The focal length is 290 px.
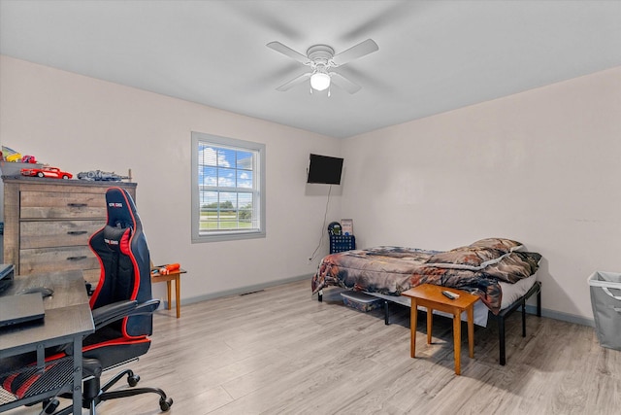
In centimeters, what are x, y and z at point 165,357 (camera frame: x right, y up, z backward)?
(-122, -125, -241)

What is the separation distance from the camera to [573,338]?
2.69m

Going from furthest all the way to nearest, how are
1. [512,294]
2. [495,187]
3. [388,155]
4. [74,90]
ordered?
[388,155] → [495,187] → [74,90] → [512,294]

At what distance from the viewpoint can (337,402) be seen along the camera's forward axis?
6.08ft

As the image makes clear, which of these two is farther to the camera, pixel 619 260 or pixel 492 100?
pixel 492 100

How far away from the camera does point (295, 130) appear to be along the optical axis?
16.2 feet

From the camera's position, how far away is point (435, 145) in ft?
13.9

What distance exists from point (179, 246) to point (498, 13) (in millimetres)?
3893

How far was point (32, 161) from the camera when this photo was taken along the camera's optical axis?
2488 mm

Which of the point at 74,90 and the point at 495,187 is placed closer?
the point at 74,90

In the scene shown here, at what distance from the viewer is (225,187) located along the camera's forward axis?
425 cm

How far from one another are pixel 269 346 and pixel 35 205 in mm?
2271

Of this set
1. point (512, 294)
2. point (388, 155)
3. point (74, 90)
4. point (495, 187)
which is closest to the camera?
point (512, 294)

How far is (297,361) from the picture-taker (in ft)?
7.71

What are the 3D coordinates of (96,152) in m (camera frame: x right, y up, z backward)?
(-2.32, 0.60, -3.11)

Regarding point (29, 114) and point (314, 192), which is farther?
point (314, 192)

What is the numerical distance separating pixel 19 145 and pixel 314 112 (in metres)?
3.23

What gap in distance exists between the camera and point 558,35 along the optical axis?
2.27m

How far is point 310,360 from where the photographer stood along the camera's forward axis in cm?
236

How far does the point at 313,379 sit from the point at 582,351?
2314 millimetres

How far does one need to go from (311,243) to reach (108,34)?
3892 millimetres

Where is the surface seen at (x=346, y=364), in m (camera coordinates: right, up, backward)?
(0.29, -1.25, -2.29)

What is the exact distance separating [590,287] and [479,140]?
203cm
